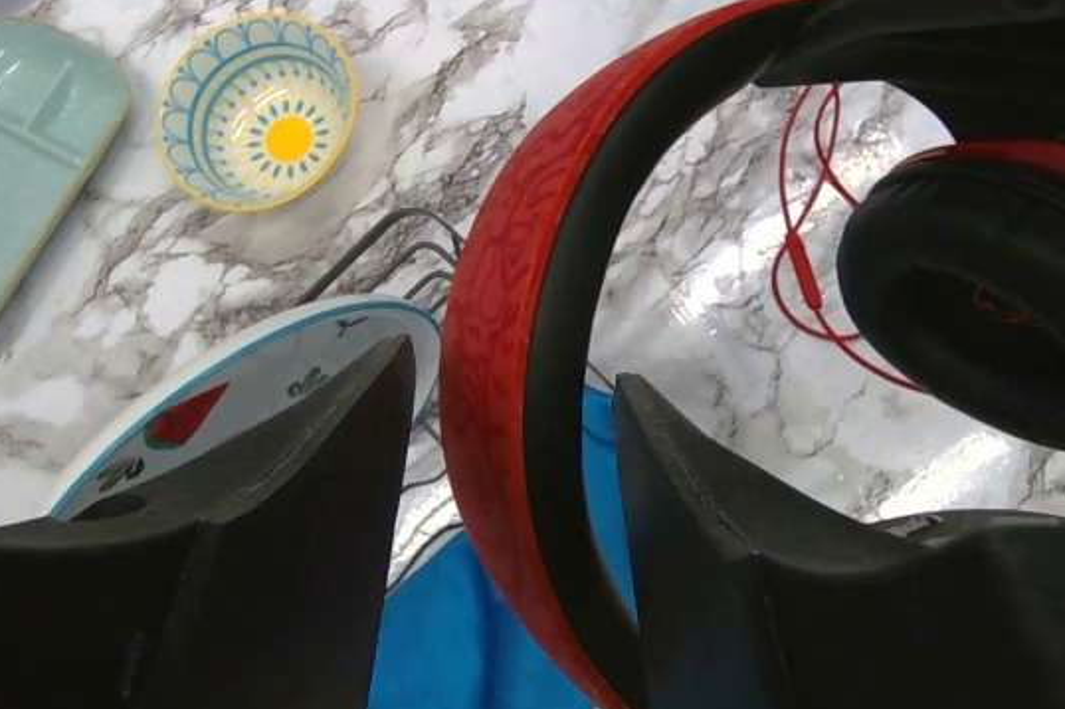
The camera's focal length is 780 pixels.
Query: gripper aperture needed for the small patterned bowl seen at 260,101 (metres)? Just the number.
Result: 0.114
